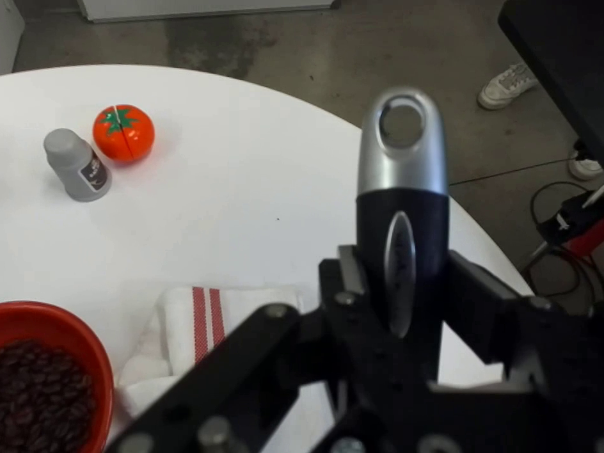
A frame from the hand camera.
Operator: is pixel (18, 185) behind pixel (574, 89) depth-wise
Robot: Yep
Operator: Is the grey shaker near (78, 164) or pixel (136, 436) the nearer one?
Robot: It's pixel (136, 436).
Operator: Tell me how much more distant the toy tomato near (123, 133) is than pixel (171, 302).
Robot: The gap is 74 millimeters.
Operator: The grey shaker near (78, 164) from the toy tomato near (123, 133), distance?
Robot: Approximately 55 millimeters.
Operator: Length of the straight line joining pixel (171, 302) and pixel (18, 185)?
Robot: Just about 223 millimeters.
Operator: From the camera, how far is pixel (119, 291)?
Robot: It's 432 millimeters away.
